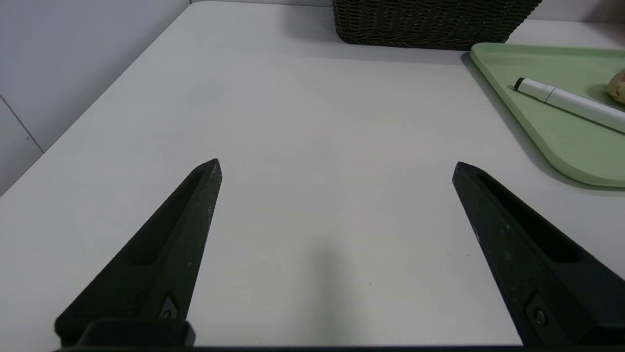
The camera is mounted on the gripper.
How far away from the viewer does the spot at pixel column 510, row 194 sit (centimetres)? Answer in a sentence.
The spot at pixel column 510, row 194 has a depth from the camera of 9.6 centimetres.
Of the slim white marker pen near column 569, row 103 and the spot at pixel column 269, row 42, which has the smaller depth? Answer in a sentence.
Of the spot at pixel column 269, row 42 and the slim white marker pen near column 569, row 103, the one nearer the lens is the slim white marker pen near column 569, row 103.
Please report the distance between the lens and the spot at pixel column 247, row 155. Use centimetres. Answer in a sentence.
The spot at pixel column 247, row 155 sits 26.4 centimetres from the camera.
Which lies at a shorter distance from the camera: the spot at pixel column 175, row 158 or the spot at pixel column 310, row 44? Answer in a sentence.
When the spot at pixel column 175, row 158 and the spot at pixel column 310, row 44 are compared by distance to the camera, the closer is the spot at pixel column 175, row 158.
